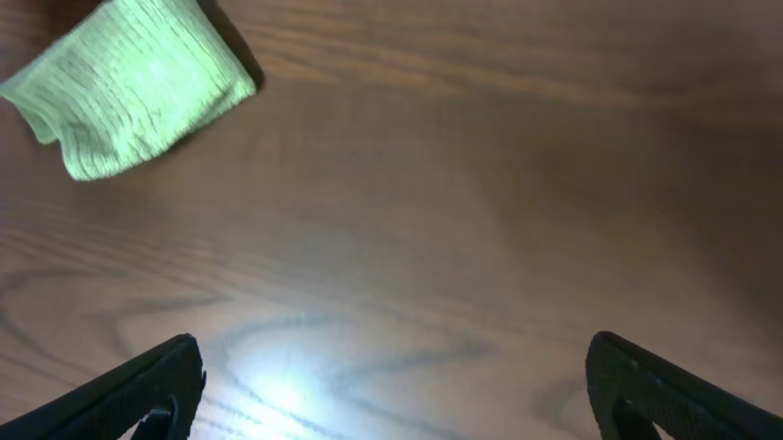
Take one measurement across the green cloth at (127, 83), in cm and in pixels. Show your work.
True size ≈ 16.8 cm
Edge pixels: (46, 142), (210, 24)
Apparent size = sqrt((210 - 46)^2 + (142 - 24)^2) = 202 px
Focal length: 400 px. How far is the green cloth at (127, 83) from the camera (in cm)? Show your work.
Depth = focal length * true size / apparent size = 400 * 16.8 / 202 = 33.3 cm
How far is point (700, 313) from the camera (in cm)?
25.8
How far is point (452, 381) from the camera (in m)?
0.272
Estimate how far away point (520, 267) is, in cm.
27.8
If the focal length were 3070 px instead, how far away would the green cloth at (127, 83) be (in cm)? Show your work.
Depth = focal length * true size / apparent size = 3070 * 16.8 / 202 = 255.3 cm
